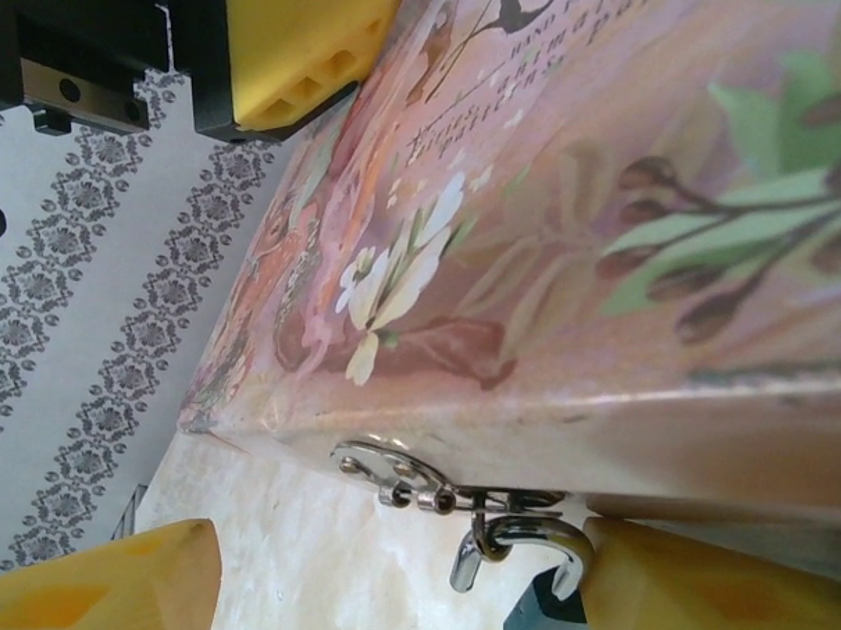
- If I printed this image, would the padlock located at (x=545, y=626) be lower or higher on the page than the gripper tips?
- In the image, the padlock located at (x=545, y=626) appears lower than the gripper tips.
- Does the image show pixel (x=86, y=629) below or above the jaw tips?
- In the image, pixel (x=86, y=629) is below the jaw tips.
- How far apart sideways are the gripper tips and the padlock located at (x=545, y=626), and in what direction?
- From here, 26 millimeters right.
